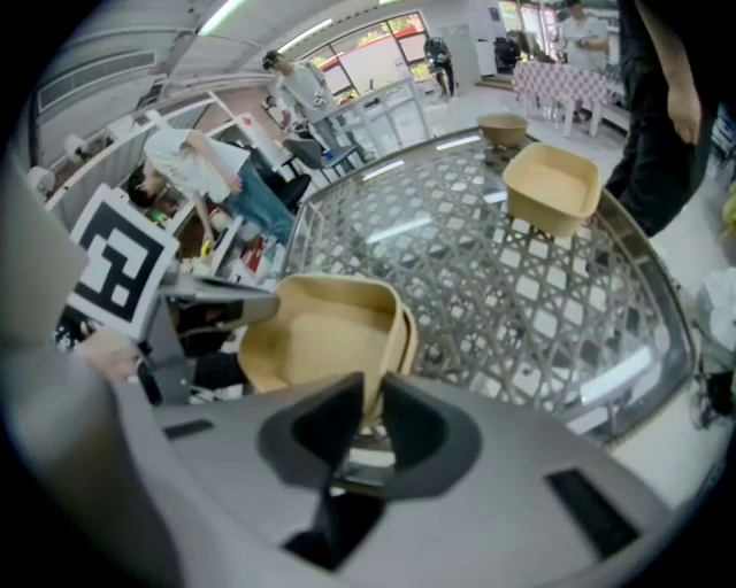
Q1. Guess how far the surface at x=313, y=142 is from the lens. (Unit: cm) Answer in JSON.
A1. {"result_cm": 106.7}

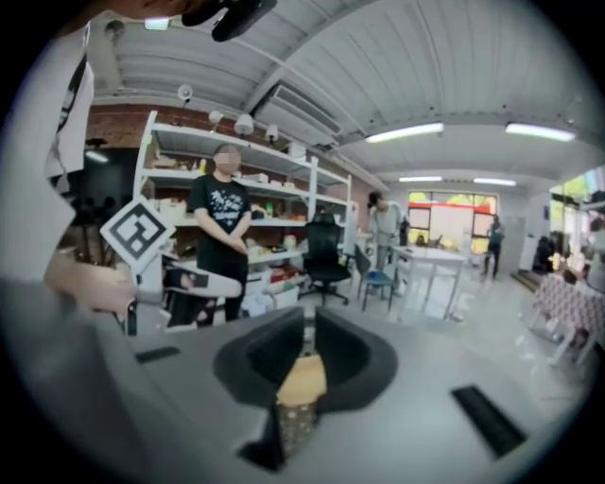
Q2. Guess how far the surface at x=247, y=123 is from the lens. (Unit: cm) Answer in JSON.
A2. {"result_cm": 124.5}

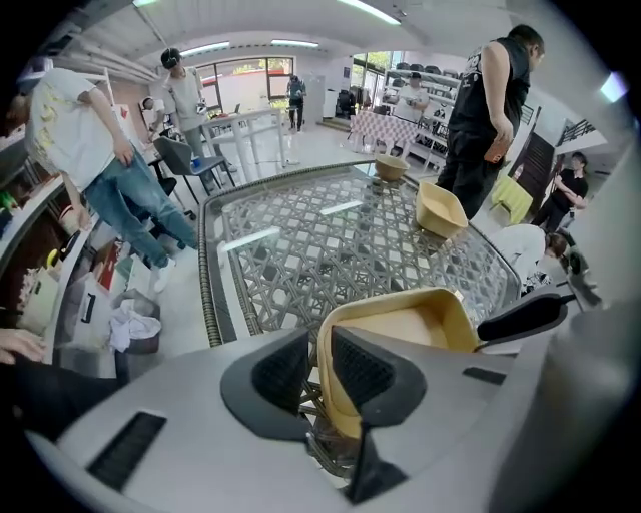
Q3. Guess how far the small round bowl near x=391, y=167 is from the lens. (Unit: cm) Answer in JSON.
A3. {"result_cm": 37.8}

